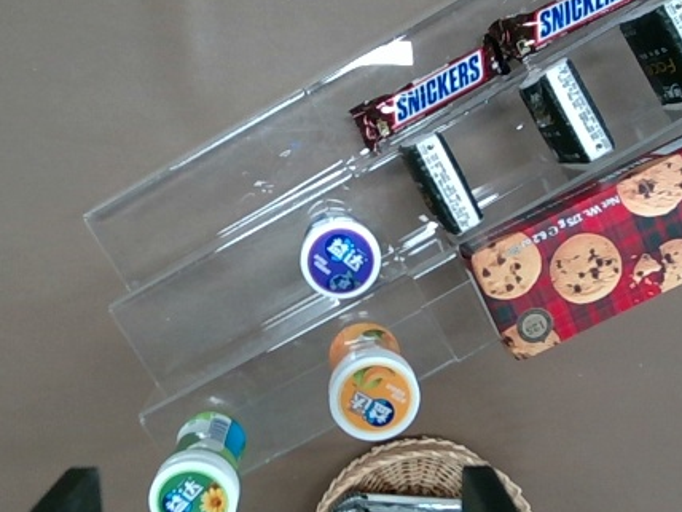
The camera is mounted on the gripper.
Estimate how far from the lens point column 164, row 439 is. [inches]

23.3 in, roughly.

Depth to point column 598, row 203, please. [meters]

Looks like 0.398 m.

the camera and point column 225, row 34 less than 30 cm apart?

Nope.

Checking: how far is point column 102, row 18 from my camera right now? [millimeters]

It's 551 mm away.

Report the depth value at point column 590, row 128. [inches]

Maybe 16.4 in.

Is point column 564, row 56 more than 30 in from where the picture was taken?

Nope.

